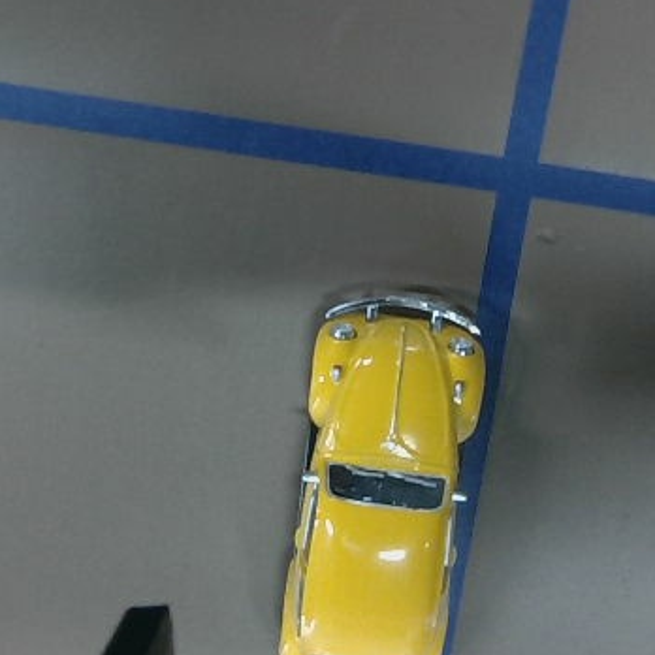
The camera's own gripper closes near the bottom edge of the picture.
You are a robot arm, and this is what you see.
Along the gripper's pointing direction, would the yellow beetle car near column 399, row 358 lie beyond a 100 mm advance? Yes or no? No
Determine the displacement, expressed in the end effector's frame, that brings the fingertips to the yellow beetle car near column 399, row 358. Left: 4 mm, then up: 37 mm, then forward: 75 mm
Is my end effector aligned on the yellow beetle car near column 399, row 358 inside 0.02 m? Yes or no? No
